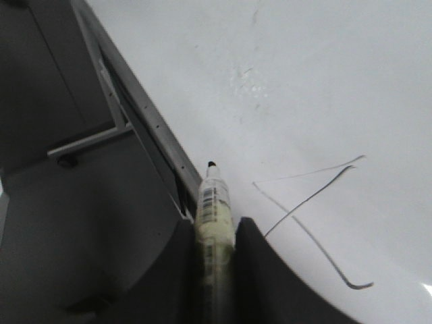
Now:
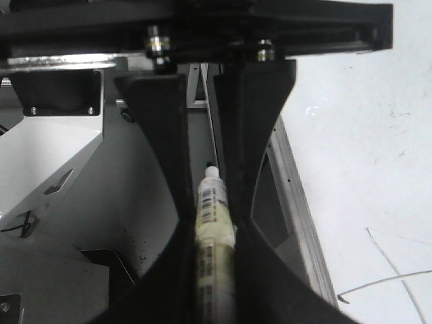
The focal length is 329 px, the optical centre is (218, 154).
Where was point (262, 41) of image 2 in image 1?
moved
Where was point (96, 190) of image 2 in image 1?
[60, 247]
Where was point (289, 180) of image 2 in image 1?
[183, 167]
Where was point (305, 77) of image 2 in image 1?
[165, 68]
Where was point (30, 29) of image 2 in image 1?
moved
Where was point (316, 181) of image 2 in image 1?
[203, 159]
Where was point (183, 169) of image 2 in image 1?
moved
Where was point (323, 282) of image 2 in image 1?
hidden
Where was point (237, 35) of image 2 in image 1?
moved
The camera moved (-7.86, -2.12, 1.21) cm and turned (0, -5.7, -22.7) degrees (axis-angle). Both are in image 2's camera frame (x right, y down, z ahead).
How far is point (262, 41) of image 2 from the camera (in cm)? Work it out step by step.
Match in image 1: it moved, so can't triangulate
Depth by eye ~ 12.3 cm
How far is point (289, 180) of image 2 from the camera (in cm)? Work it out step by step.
Match in image 1: (183, 167)
Lens distortion: small
Corrected for the turn = (183, 167) rotated by (0, 5.7, 22.7) degrees = (213, 159)
Disparity in x = 213 - 289 = -76 px
Pixels from centre = 213 - 218 = -5 px
Depth = (focal length * move right - pixels from centre * move ahead) / disparity = (329 * (-7.86) - (-5) * 1.21) / (-76) = (-2585.94 - (-6.05)) / (-76) = -2579.89 / (-76) = 33.9 cm
